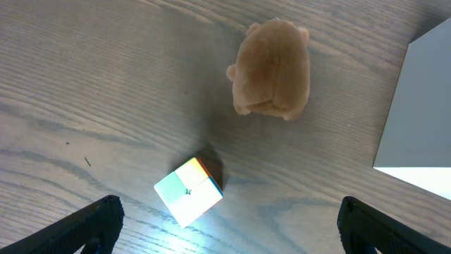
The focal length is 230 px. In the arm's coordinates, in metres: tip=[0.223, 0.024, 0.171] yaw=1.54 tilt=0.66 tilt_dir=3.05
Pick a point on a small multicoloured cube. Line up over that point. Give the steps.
Small multicoloured cube: pixel (189, 190)
Going straight down, the gripper lands at: (219, 188)
Error right in the image ≈ -0.029 m
Error up in the image ≈ -0.003 m
Image right, in the arm's axes = (cos(yaw), sin(yaw)) = (cos(1.54), sin(1.54)) = (0.031, 1.000)
Image up, in the arm's axes = (-sin(yaw), cos(yaw)) = (-1.000, 0.031)
Move = error right × image right + error up × image up = -0.029 × (0.031, 1.000) + (-0.003) × (-1.000, 0.031) = (0.002, -0.029) m
Target = tip + move = (0.223, 0.024) + (0.002, -0.029) = (0.225, -0.005) m
Distance to move = √(0.002² + (-0.029)²) = 0.029 m
Lined up to begin with (within 0.02 m)? 0.029 ≥ 0.02, so no
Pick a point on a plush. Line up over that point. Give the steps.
Plush: pixel (273, 68)
Going straight down, the gripper lands at: (219, 188)
Error right in the image ≈ 0.049 m
Error up in the image ≈ 0.115 m
Image right, in the arm's axes = (cos(yaw), sin(yaw)) = (cos(1.54), sin(1.54)) = (0.031, 1.000)
Image up, in the arm's axes = (-sin(yaw), cos(yaw)) = (-1.000, 0.031)
Move = error right × image right + error up × image up = 0.049 × (0.031, 1.000) + 0.115 × (-1.000, 0.031) = (-0.113, 0.053) m
Target = tip + move = (0.223, 0.024) + (-0.113, 0.053) = (0.110, 0.077) m
Distance to move = √((-0.113)² + 0.053²) = 0.125 m
Lined up to begin with (within 0.02 m)? 0.125 ≥ 0.02, so no
